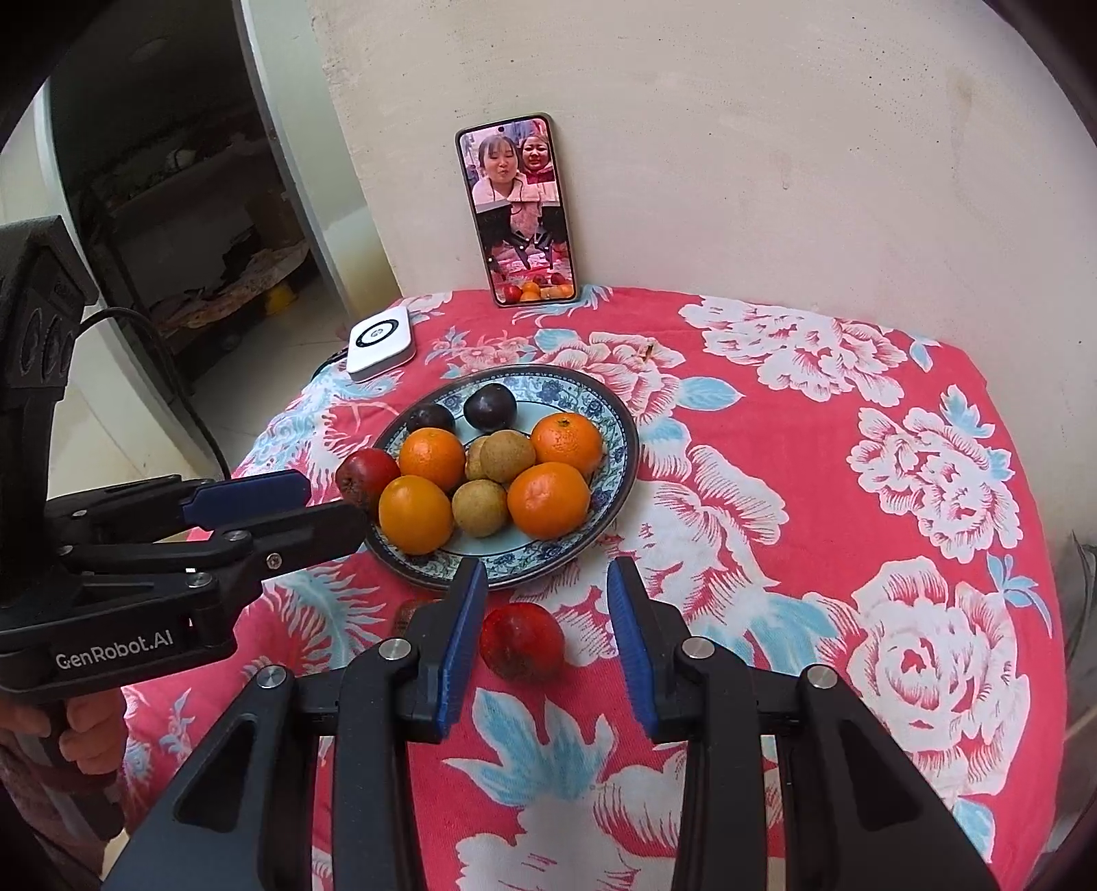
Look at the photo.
Prompt: Is it left or right that the cloth at [832, 499] needs to move in order to be horizontally centred in the image?
Response: Left

Prompt: Judging by depth from the camera, is the red fruit at [520, 635] closer or farther than the blue patterned plate at [542, 391]?
Response: Closer

Prompt: is the blue patterned plate at [542, 391] down or up from the red fruit at [520, 635] in the photo? one word answer
Response: Up

Prompt: To reach where the red fruit at [520, 635] sits, must the phone move closer to the camera or farther from the camera?
Response: Closer

Prompt: Is the tan round fruit at [481, 512] under 0.01m wide? Write 1 for yes and 0 for no.
Response: 0

Prompt: Direction check: does moving the phone to the cloth at [832, 499] mean going left or right in the image?
Response: Right

Prompt: What horizontal direction, left or right, takes the red fruit at [520, 635] to the cloth at [832, 499] in this picture?
Response: Right

Prompt: With respect to the cloth at [832, 499], is the tan round fruit at [481, 512] on the right or the left as seen in the photo?
Response: Left

